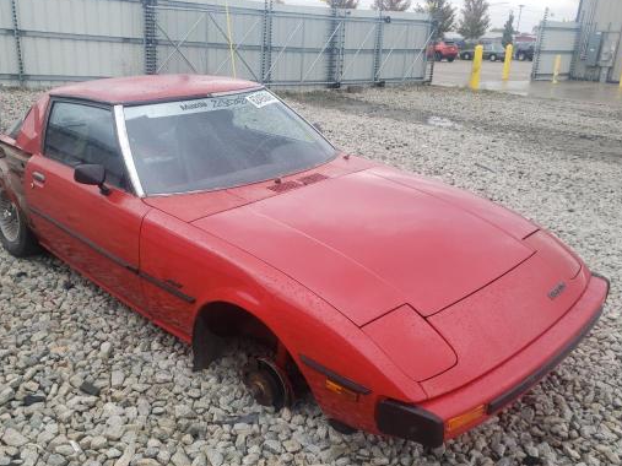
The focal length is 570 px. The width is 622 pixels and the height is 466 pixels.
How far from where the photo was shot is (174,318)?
2.85 m

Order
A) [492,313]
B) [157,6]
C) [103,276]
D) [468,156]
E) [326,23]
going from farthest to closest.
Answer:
[326,23], [157,6], [468,156], [103,276], [492,313]

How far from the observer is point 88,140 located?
11.1ft

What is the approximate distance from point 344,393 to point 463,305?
0.61 metres

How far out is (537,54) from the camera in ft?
72.3

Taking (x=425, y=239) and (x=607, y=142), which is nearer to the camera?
(x=425, y=239)

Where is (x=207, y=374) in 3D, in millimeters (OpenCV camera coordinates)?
(-555, 763, 2991)

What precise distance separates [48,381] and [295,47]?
14.7m

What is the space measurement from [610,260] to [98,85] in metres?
4.13

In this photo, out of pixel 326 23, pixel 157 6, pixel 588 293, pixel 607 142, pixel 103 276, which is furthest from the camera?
pixel 326 23

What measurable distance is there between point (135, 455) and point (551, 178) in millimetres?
6440

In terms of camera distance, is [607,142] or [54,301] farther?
[607,142]

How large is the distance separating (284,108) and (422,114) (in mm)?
9453

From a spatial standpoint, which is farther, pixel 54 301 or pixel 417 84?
pixel 417 84

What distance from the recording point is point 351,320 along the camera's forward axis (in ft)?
6.93

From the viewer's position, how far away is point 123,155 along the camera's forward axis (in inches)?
121

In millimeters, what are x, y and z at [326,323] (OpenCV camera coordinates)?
(59, 338, 2105)

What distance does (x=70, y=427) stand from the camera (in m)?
2.58

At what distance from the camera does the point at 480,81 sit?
22227 millimetres

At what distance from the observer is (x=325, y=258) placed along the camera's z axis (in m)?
2.42

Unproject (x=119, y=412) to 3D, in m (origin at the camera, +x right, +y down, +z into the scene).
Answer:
(-0.93, 0.88, 2.68)

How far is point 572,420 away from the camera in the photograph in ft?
8.86

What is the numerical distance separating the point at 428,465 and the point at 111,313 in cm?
220
